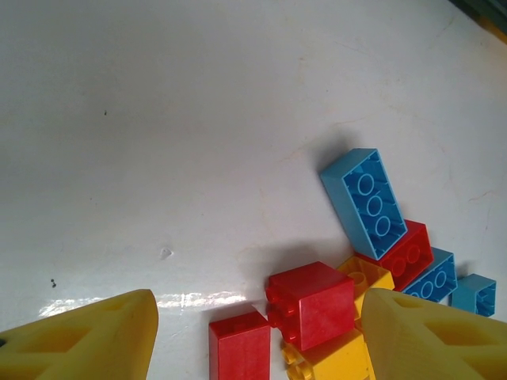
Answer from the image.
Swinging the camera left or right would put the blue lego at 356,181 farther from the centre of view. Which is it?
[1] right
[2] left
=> 2
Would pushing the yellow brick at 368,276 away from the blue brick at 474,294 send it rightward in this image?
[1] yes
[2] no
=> 2
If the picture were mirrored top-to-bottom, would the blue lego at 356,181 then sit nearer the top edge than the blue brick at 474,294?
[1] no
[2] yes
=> 1
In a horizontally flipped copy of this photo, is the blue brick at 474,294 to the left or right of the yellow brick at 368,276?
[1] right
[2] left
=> 2
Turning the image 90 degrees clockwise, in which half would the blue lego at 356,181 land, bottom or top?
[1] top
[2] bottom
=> 2
